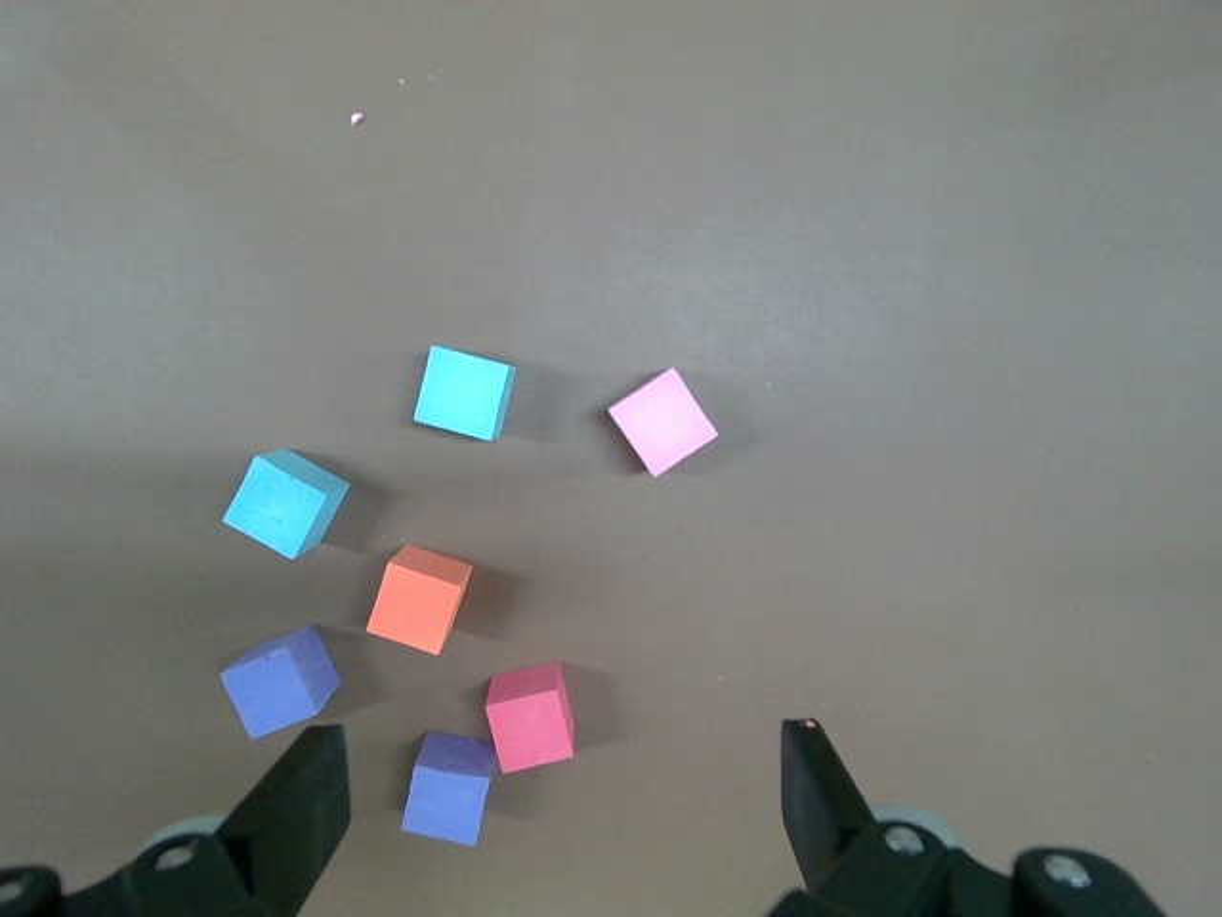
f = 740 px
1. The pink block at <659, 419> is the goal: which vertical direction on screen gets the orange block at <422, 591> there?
up
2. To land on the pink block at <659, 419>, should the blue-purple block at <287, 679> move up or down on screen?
up
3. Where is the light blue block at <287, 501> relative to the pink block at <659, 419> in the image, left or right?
left
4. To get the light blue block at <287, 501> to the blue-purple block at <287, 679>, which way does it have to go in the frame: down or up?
down
